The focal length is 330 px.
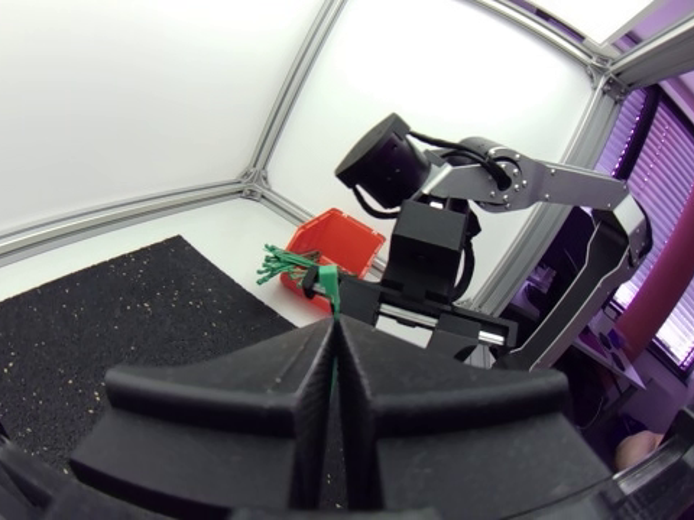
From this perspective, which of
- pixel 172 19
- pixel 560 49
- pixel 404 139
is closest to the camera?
pixel 404 139

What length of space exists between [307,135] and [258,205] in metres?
0.238

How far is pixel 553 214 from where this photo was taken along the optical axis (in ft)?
2.157

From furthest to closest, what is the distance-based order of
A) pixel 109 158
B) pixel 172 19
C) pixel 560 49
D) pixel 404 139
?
pixel 560 49 > pixel 109 158 > pixel 172 19 > pixel 404 139

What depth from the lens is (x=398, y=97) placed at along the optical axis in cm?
72.7

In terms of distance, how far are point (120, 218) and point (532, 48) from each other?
983mm

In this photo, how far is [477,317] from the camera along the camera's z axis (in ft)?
0.702

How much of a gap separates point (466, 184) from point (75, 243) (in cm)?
58.1

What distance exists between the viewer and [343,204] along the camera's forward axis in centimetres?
86.0

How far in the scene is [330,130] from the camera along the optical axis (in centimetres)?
80.9

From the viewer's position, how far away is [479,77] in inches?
25.51

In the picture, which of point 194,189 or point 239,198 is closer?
point 194,189

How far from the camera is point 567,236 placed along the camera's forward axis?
4.532 feet

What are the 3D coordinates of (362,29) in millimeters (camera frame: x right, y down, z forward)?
(45, -590, 692)

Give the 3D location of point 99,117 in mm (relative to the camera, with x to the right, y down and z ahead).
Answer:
(-399, -222, 379)

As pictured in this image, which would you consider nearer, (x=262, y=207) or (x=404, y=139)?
(x=404, y=139)

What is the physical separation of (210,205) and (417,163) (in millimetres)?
645

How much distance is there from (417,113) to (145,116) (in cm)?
60.4

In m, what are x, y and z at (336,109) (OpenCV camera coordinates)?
(-0.026, -0.390, 0.786)

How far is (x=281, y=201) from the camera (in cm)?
88.5

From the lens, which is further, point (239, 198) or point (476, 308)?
point (239, 198)

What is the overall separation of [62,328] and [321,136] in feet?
2.415

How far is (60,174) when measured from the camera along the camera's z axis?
363 mm
